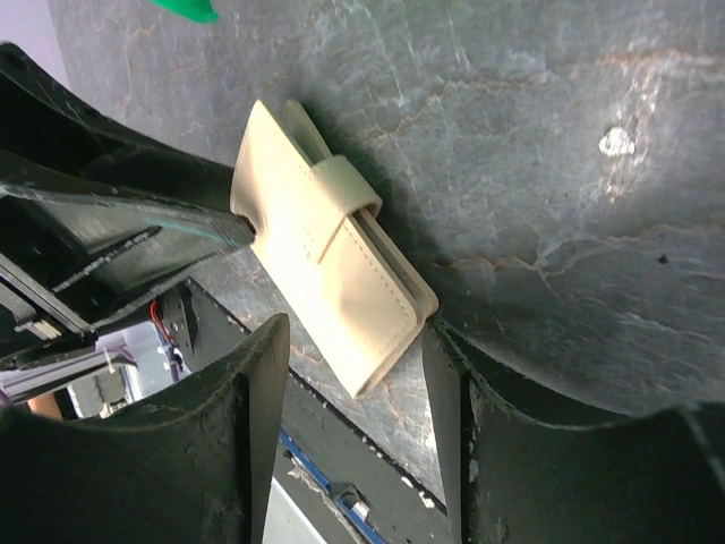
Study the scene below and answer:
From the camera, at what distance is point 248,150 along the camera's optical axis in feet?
0.583

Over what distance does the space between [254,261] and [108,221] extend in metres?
0.097

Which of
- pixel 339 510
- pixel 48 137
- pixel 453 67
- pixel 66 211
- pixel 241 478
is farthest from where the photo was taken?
pixel 339 510

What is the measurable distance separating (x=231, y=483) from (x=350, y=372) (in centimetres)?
8.7

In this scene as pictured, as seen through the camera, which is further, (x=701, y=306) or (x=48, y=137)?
(x=48, y=137)

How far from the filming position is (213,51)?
22.4 centimetres

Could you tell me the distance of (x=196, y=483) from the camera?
0.066m

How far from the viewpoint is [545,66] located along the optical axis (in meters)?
0.102

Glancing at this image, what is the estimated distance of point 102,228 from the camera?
0.562 ft

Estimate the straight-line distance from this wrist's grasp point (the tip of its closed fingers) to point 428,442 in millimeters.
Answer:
65

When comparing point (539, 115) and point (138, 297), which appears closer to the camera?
point (539, 115)

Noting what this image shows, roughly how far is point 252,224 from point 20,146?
10.2 cm

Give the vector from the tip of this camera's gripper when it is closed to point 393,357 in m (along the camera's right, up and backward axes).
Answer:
(0.013, -0.011, -0.002)

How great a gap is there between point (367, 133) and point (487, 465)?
0.115m

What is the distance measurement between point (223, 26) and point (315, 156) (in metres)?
0.099

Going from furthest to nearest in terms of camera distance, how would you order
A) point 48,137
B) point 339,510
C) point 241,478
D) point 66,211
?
point 339,510 > point 48,137 > point 66,211 > point 241,478

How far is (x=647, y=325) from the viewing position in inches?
3.98

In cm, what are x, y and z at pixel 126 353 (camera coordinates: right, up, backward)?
(-40.7, -13.8, -76.6)

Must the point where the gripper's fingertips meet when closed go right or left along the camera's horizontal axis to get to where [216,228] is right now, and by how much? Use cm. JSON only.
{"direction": "left", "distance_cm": 5.5}

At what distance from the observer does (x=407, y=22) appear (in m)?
0.128

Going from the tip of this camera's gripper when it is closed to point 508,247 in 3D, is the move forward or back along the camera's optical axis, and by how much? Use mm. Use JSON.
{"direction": "back", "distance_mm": 25}

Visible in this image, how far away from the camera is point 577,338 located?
11.6 centimetres

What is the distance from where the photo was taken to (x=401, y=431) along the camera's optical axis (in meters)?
0.191

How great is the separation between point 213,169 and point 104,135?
4.6 centimetres

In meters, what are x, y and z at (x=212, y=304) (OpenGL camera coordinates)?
(-0.114, -0.023, -0.340)

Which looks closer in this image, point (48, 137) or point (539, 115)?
point (539, 115)

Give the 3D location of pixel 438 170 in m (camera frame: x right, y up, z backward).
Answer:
(0.024, 0.031, -0.135)
